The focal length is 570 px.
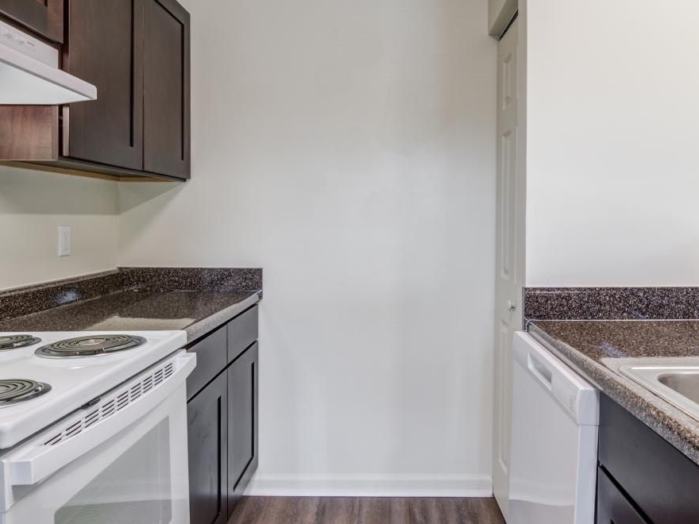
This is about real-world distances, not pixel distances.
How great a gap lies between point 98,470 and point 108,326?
0.60 metres

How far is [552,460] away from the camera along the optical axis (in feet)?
4.27

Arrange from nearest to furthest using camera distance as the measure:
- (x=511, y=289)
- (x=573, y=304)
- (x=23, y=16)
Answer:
(x=23, y=16)
(x=573, y=304)
(x=511, y=289)

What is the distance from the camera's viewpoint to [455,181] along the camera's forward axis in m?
2.37

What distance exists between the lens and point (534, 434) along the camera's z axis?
4.76ft

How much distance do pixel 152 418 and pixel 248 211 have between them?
1.29 m

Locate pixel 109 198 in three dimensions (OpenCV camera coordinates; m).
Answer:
(-1.00, -0.26, 2.33)

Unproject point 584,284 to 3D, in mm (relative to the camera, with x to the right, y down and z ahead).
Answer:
(701, 67, 1730)

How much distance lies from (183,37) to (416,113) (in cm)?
99

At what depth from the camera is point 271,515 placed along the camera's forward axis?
2.25 meters

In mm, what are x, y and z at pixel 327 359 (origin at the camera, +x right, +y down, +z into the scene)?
(-96, 414, 2425)

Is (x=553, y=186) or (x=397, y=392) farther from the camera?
(x=397, y=392)

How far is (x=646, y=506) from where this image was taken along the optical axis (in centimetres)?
95

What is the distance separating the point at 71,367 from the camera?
1.11 meters

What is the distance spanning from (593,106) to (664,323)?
0.66 m

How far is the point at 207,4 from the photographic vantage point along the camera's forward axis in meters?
2.37

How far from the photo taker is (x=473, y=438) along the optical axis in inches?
95.6

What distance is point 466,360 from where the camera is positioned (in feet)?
7.91

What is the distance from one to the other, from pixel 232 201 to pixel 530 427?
1.49 meters

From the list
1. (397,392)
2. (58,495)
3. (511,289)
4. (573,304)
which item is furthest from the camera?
(397,392)

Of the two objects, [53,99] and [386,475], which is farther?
[386,475]

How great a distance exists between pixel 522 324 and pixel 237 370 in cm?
101

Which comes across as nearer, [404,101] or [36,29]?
[36,29]
